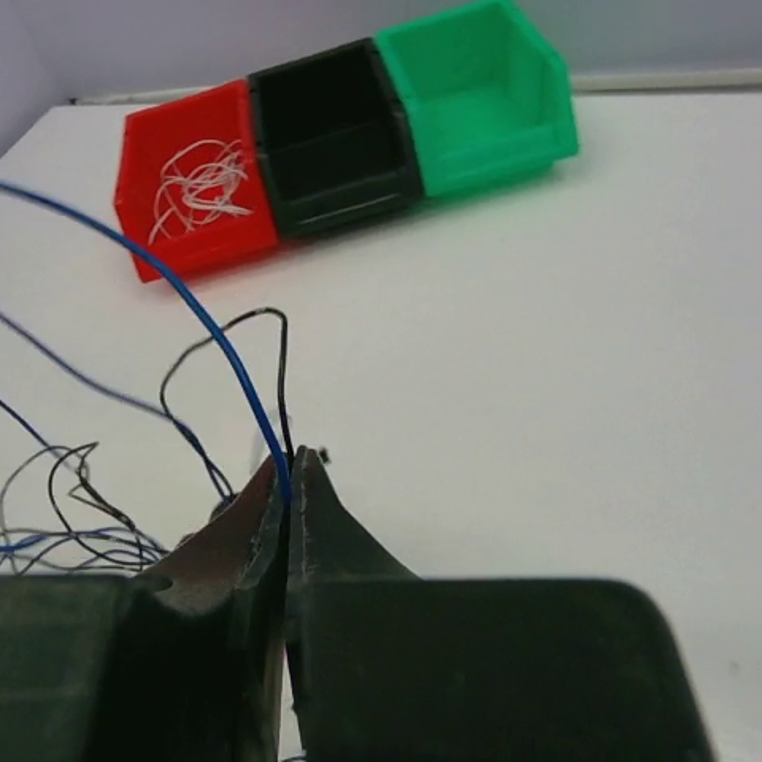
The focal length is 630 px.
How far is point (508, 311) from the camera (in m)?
0.434
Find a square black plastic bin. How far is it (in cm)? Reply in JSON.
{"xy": [335, 151], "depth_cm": 60.1}
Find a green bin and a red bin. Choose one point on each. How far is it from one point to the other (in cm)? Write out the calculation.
Green bin: at (483, 86), depth: about 59.6 cm
Red bin: at (205, 186), depth: about 57.9 cm
Offset in the image plane: about 28.1 cm
Depth offset = 59.6 - 57.9 = 1.7 cm
Total distance = sqrt(offset in the image plane^2 + depth offset^2) = sqrt(28.1^2 + 1.7^2) = 28.2 cm
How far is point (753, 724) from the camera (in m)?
0.267
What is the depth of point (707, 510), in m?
0.324
